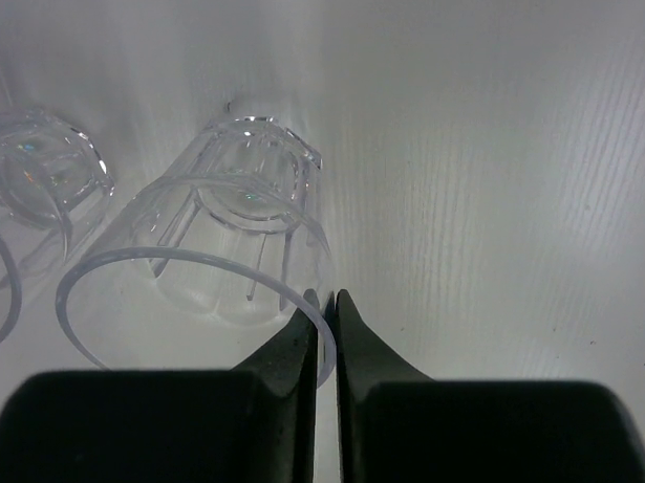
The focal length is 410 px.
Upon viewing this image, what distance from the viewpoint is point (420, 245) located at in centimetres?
22.6

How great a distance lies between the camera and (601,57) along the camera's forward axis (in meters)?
0.182

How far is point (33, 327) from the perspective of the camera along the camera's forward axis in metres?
0.257

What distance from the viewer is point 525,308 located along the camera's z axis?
0.244 meters

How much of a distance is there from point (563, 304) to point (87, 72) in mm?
283

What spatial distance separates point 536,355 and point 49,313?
1.006ft

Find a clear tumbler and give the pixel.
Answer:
(234,236)

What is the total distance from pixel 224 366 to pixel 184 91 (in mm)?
166

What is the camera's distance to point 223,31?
181 millimetres

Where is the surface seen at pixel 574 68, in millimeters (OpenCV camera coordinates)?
(115, -79, 185)

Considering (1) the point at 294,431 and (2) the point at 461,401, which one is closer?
(2) the point at 461,401

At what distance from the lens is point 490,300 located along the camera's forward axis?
0.242m

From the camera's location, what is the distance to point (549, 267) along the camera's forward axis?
23.1cm

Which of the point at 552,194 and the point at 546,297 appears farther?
the point at 546,297

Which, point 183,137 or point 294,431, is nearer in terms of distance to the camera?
point 294,431

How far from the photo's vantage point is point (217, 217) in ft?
0.694

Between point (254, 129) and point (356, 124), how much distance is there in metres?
0.049

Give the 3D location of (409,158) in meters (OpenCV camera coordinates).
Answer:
(0.043, -0.041, 0.205)
